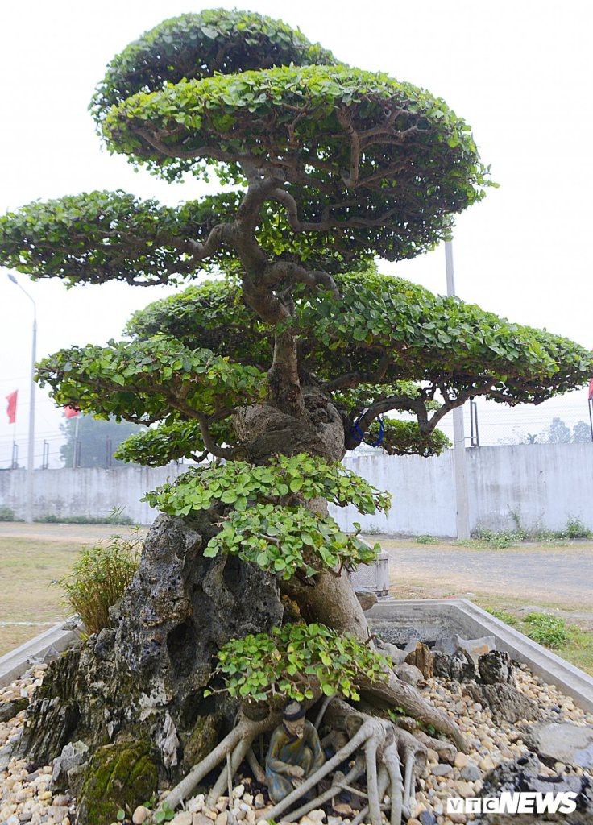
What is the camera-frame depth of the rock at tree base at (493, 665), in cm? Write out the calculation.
Opposite edges: (477, 667), (512, 667)
True size parallel to the image plane ≈ 24.5 cm
Size in pixels = 512 − 477 = 35 px
Focal length ≈ 600 px
Depth = focal length × true size ÷ size in pixels = 600 × 24.5 ÷ 35 = 420.0 cm
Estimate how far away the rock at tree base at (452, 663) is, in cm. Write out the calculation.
Opposite edges: (433, 666), (475, 666)
True size parallel to the image plane ≈ 30.3 cm
Size in pixels = 475 − 433 = 42 px
Depth = focal length × true size ÷ size in pixels = 600 × 30.3 ÷ 42 = 432.9 cm
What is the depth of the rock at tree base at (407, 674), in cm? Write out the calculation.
Opposite edges: (394, 666), (425, 681)
True size parallel to the image plane ≈ 22.9 cm
Size in pixels = √((425 − 394)² + (681 − 666)²) = 34 px
Depth = focal length × true size ÷ size in pixels = 600 × 22.9 ÷ 34 = 404.1 cm
